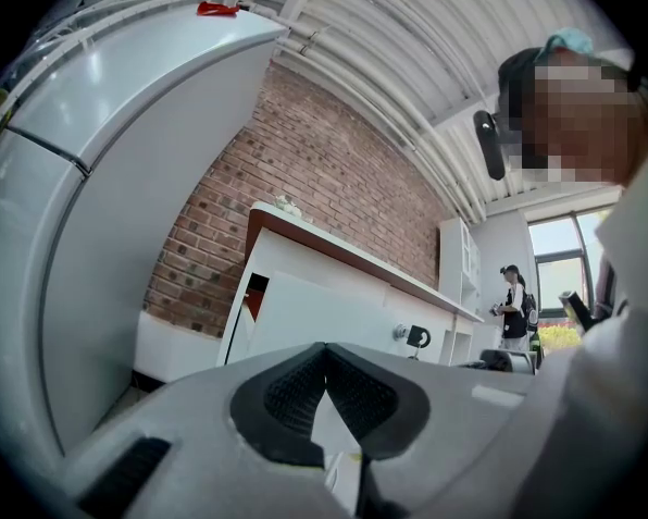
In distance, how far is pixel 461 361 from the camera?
665mm

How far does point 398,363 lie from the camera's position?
0.072 meters

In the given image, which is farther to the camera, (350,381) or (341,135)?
(341,135)

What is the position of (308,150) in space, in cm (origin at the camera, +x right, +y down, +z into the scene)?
(-10.6, -74.0, 99.8)

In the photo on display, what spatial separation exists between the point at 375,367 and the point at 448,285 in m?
1.839

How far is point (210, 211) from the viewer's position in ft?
2.215

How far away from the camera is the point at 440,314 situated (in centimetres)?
53.8

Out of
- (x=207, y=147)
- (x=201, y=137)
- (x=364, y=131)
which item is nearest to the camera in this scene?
(x=201, y=137)

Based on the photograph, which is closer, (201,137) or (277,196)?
(201,137)

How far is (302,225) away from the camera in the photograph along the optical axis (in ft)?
0.777

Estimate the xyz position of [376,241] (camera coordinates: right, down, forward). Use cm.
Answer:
(39.6, -14.0, 119.5)

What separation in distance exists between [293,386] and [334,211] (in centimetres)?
103.8

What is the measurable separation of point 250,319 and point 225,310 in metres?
0.551

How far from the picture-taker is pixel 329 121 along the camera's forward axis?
3.770ft

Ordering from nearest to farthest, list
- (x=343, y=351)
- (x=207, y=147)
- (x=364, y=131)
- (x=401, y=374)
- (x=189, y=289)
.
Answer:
(x=401, y=374)
(x=343, y=351)
(x=207, y=147)
(x=189, y=289)
(x=364, y=131)

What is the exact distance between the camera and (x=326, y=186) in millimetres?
1029

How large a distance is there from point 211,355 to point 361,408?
0.779 m

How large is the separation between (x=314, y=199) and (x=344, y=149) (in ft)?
1.932

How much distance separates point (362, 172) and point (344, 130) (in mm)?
442

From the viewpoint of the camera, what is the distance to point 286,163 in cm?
90.4

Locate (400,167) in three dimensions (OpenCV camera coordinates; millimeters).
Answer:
(842, -1025, 1581)

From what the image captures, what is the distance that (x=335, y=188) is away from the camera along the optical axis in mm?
1066

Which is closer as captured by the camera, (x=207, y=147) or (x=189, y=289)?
(x=207, y=147)
